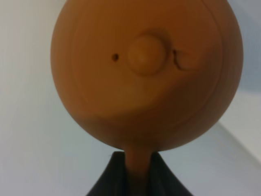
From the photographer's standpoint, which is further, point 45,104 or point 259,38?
point 45,104

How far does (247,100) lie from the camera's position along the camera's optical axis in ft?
0.746

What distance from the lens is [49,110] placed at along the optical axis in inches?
12.58

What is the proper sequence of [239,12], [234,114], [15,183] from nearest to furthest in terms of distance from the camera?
[239,12] → [234,114] → [15,183]

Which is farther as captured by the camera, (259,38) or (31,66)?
(31,66)

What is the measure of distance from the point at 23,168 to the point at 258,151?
0.282 meters

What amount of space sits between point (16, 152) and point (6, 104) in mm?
62

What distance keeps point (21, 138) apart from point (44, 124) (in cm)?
3.3

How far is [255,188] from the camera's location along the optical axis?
0.326m

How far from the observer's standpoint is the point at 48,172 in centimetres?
33.1

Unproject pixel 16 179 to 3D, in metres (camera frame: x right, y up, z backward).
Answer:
(-0.145, -0.106, -0.322)

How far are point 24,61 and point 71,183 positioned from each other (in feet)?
0.563

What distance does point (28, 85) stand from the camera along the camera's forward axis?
1.035 ft

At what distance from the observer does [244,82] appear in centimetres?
21.5

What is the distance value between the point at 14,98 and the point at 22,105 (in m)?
0.013

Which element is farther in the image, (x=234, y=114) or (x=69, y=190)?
(x=69, y=190)

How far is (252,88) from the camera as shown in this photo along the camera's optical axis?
214 mm

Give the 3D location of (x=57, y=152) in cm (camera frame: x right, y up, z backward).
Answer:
(-9.5, -7.3, -32.8)

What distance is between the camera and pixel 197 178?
332 mm

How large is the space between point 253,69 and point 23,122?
0.870 ft

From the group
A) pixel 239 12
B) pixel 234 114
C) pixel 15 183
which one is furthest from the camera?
pixel 15 183

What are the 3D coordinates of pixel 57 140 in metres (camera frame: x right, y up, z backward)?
(-0.095, -0.058, -0.325)

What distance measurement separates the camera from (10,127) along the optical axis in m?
0.313
